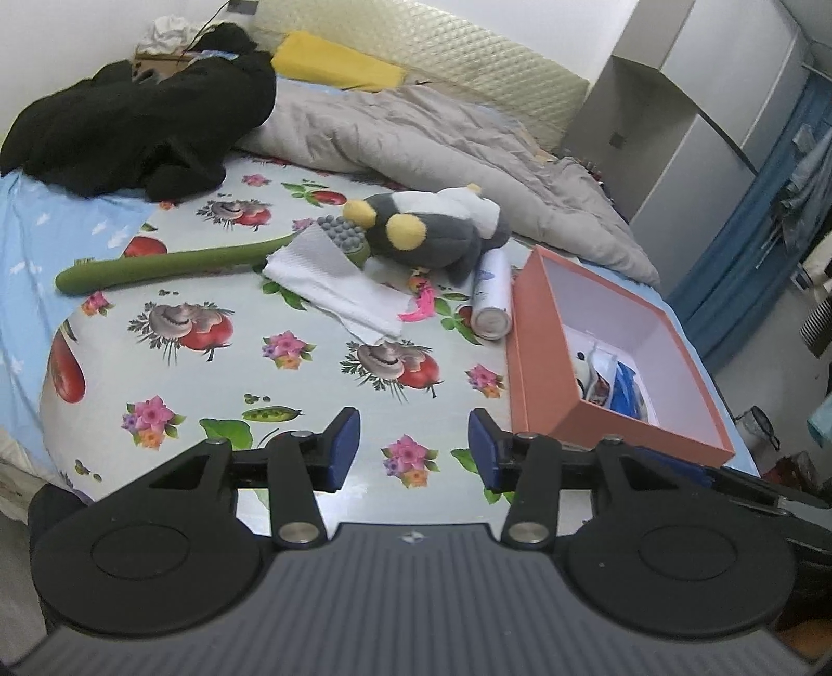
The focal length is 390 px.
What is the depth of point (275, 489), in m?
0.072
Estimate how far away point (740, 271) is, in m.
1.782
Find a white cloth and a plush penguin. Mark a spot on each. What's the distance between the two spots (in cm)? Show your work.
White cloth: at (313, 268), depth ≈ 50.7 cm
Plush penguin: at (446, 229), depth ≈ 55.5 cm
Gap in the image plane ≈ 19.2 cm
Depth gap = 55.5 − 50.7 = 4.8 cm
Distance = √(gap in the image plane² + depth gap²) = √(19.2² + 4.8²) = 19.8 cm
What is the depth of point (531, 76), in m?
1.740
